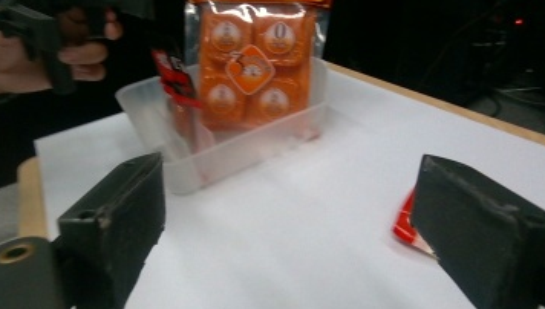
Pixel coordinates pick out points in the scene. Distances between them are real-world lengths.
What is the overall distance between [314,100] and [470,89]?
4.990 ft

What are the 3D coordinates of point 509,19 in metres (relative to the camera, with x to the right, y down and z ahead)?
(1.145, -0.657, 1.678)

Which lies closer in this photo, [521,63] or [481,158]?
[481,158]

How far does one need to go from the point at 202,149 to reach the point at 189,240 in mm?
98

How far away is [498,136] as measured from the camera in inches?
15.87

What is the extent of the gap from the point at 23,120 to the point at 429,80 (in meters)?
1.674

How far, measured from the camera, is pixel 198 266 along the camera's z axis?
28.6 cm

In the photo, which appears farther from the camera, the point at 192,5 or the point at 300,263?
the point at 192,5

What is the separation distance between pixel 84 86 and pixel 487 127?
1206 mm

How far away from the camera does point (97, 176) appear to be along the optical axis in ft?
1.341

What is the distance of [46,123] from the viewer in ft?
3.924

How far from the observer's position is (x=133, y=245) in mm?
72

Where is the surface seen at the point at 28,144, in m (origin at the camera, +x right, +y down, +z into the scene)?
(-0.941, -0.039, 1.222)

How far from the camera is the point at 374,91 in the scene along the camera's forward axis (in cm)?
53.7

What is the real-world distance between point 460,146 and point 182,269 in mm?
334

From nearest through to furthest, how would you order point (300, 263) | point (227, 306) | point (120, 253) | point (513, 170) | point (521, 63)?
point (120, 253) → point (227, 306) → point (300, 263) → point (513, 170) → point (521, 63)

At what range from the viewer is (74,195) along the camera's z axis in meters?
0.382

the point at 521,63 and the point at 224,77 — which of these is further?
the point at 521,63

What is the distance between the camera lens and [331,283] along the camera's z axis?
0.860 feet

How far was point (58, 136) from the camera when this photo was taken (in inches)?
19.79

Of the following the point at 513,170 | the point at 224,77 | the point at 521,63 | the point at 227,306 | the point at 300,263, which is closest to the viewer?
the point at 227,306

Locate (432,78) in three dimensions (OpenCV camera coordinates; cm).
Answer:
(71.7, -34.1, 153.5)

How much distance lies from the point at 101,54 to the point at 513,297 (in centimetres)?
36.5
